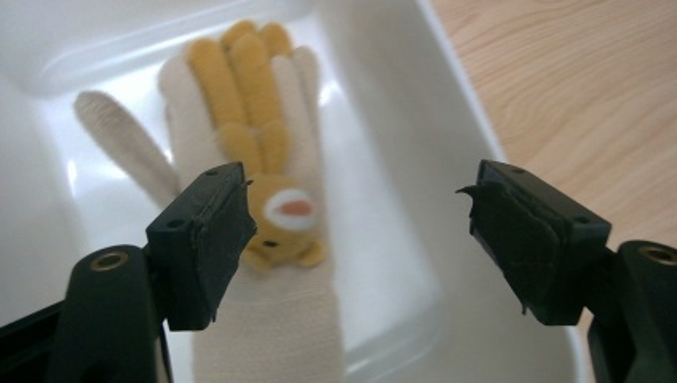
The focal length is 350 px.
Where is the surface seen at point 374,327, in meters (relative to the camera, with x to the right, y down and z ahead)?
(0.021, 0.081, 0.206)

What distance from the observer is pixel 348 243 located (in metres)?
0.213

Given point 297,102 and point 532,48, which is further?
point 532,48

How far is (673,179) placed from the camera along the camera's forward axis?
24.9 centimetres

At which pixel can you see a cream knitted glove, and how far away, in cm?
(264,150), 18.6 cm

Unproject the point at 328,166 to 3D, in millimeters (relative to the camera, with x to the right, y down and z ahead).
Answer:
(-7, -16, 219)

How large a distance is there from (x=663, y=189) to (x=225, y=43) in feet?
1.034

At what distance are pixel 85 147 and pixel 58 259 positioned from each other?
65mm

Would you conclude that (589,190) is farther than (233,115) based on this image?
Yes

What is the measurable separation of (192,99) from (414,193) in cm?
14.4

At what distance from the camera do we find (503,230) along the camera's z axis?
90 millimetres

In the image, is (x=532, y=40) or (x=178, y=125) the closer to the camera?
(x=178, y=125)

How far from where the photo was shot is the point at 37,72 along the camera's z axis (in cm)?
20.5

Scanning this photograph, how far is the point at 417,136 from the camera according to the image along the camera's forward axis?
0.758 feet

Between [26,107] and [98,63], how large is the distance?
0.047 metres

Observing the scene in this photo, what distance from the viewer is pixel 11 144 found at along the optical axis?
19.5 cm

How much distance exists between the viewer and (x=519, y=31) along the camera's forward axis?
255 millimetres

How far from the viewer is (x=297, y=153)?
0.189m

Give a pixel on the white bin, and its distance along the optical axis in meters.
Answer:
[398, 144], 0.229 meters
